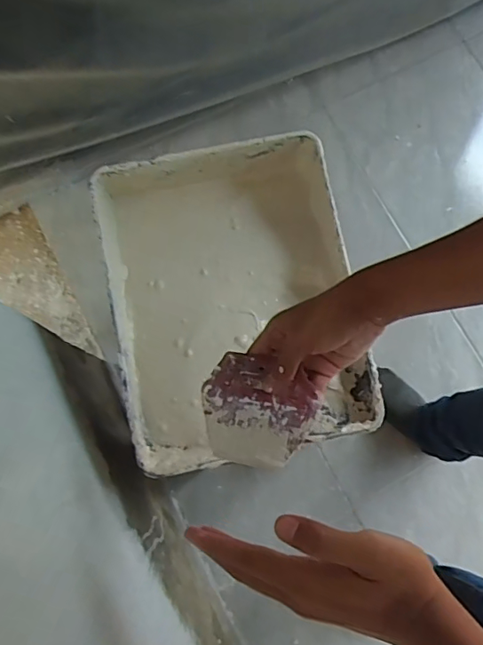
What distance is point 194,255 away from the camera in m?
0.626

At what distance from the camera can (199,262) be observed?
2.040 ft

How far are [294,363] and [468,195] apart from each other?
35.97 inches

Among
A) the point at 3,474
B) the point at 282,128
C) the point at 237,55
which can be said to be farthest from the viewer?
the point at 282,128

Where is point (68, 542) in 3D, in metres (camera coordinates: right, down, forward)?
(-0.134, 0.171, 0.400)

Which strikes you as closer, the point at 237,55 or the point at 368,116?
the point at 237,55

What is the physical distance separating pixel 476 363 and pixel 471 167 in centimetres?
45.4

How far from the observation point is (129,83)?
2.622ft

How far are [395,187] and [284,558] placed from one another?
3.246ft

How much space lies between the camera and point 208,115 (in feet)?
3.597

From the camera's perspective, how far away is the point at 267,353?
0.470m

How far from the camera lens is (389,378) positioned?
103.8cm

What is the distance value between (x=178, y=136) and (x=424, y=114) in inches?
22.38

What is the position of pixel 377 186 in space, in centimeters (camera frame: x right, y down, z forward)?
(30.3, -30.3, 114.6)

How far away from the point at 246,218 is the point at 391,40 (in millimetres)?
804

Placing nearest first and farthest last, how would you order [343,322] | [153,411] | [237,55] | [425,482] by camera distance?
[343,322] < [153,411] < [237,55] < [425,482]

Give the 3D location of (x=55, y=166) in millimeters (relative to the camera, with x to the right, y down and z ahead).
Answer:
(-341, -286, 944)

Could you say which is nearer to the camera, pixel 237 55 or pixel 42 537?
pixel 42 537

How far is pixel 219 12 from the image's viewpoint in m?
0.751

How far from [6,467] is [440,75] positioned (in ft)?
4.109

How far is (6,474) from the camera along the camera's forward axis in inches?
14.09

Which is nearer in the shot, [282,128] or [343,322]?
[343,322]

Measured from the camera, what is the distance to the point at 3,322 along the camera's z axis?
0.525m
